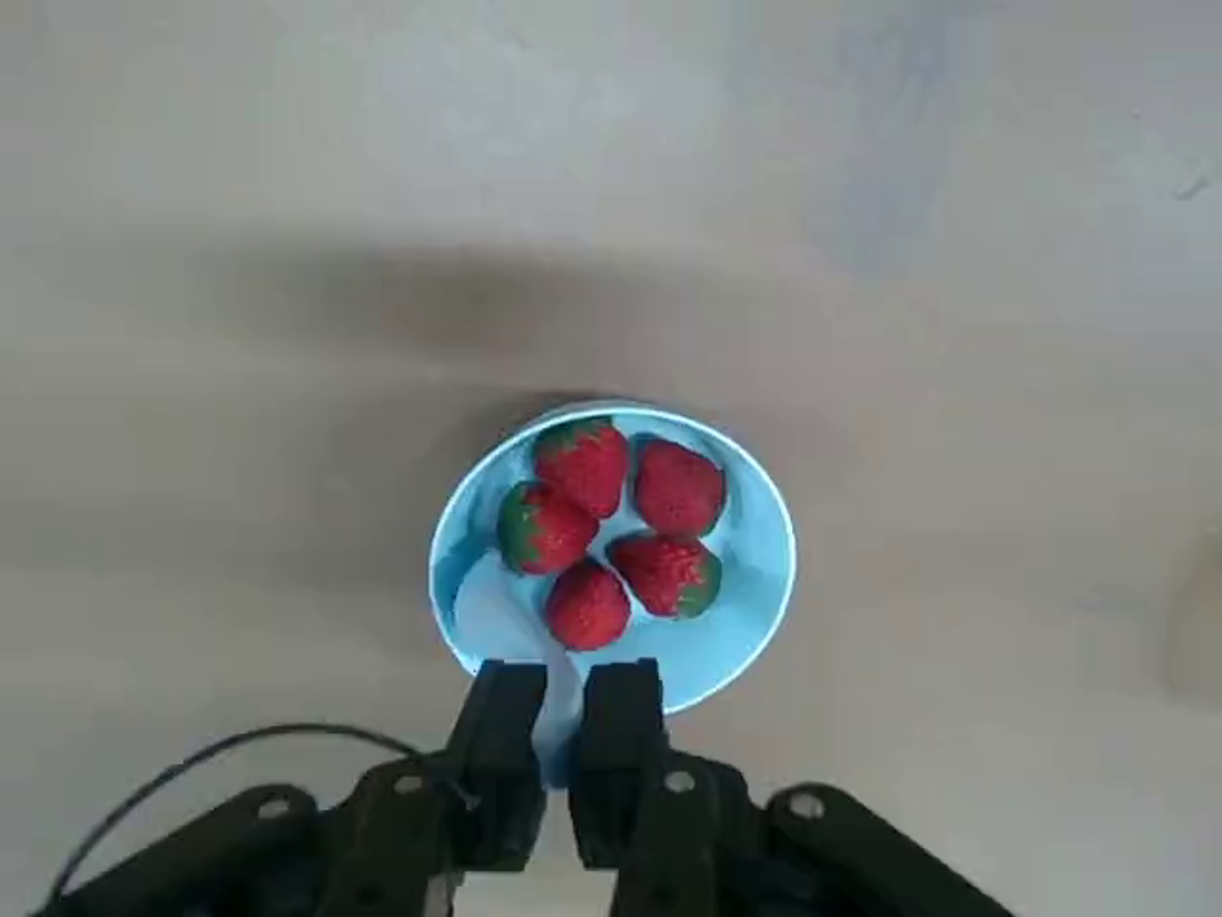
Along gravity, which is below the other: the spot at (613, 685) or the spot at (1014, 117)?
The spot at (1014, 117) is lower.
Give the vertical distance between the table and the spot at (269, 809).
Its height is 7.0 in.
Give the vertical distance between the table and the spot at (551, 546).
It's 1.5 in up.
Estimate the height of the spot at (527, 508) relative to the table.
It's 1.2 in up.
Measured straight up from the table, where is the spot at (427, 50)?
It's 0.0 in up.
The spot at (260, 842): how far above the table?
It's 7.2 in up.
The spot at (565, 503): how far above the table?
It's 1.3 in up.
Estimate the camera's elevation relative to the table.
The camera is at 10.1 in.
